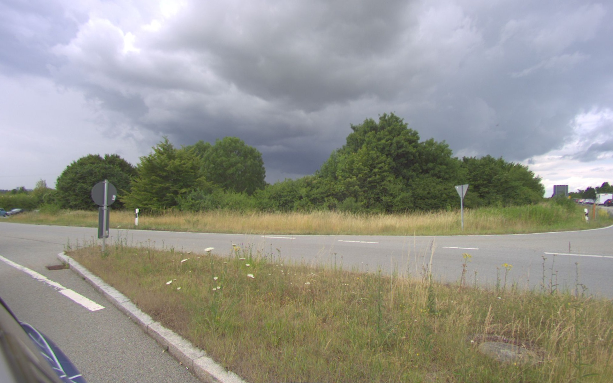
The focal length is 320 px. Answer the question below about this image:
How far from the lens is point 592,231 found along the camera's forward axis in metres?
14.9

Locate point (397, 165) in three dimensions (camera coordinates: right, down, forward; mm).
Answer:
(8693, -2186, 29099)

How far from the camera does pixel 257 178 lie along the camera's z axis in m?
34.6

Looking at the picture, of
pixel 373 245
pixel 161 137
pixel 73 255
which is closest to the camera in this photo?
pixel 73 255

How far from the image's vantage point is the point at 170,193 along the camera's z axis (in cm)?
2627

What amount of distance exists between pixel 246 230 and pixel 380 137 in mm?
18260

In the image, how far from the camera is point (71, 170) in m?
45.4

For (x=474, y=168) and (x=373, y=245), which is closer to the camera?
(x=373, y=245)

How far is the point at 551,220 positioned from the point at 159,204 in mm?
27393

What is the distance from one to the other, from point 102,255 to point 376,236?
9.68m

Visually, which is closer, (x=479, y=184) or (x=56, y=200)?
(x=479, y=184)

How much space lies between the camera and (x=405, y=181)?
1120 inches

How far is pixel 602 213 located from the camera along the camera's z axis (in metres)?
20.9

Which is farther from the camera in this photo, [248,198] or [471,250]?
[248,198]

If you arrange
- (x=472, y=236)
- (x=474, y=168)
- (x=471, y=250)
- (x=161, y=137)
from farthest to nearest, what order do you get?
(x=474, y=168), (x=161, y=137), (x=472, y=236), (x=471, y=250)

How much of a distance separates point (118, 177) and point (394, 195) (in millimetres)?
33181

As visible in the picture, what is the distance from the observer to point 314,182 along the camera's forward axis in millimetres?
27884

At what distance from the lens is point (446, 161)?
2970 centimetres

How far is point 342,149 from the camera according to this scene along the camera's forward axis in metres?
33.7

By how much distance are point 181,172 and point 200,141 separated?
44.4 feet

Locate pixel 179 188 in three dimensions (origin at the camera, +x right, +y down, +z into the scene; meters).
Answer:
(-10.12, -0.12, 26.33)

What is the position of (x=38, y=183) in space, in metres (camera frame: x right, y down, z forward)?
(-62.33, -1.66, 75.32)

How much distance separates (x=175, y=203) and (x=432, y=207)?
22014 mm
